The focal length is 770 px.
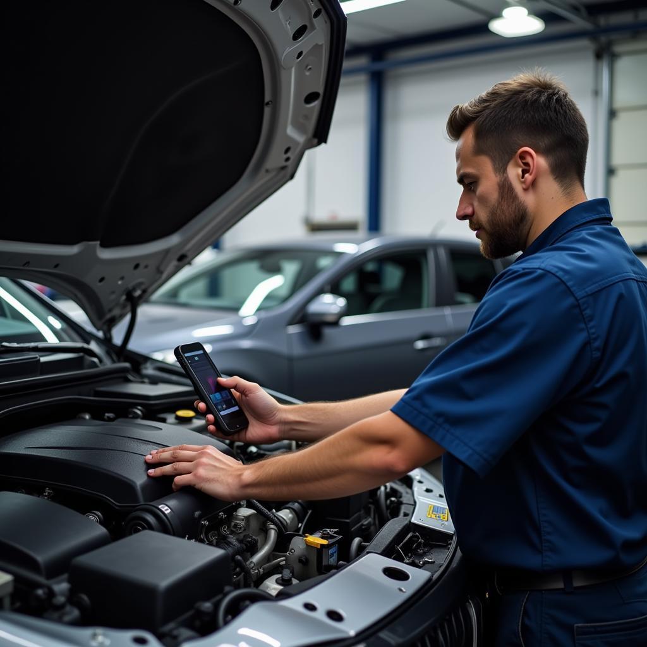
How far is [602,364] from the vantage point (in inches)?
58.4

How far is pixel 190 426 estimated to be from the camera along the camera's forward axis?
2.23 m

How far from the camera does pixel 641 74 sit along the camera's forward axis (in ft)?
29.4

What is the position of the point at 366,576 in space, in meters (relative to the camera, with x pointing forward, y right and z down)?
(1.62, 0.09, 0.53)

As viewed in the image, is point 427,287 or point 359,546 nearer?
point 359,546

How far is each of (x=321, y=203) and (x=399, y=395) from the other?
10.0 meters

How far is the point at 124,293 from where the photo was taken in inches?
106

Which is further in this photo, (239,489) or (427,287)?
(427,287)

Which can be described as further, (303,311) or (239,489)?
(303,311)

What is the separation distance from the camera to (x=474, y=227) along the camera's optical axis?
1.72 metres

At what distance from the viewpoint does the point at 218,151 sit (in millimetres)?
2324

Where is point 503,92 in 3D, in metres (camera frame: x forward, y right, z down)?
(1.69, 0.39, -0.50)

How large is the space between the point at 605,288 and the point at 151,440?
1.11 meters

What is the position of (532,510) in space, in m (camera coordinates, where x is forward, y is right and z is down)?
(1.54, 0.42, 0.37)

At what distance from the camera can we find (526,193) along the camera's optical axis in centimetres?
163

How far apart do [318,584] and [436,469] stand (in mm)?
2933

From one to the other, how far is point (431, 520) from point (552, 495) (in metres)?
0.58

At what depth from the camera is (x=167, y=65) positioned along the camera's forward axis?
6.33 feet

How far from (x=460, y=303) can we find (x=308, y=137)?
300 cm

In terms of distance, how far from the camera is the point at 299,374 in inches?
169

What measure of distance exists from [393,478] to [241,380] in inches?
26.8

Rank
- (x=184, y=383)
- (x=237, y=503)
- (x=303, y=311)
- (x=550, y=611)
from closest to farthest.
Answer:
(x=550, y=611) → (x=237, y=503) → (x=184, y=383) → (x=303, y=311)

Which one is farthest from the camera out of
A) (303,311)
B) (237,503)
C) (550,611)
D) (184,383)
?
(303,311)
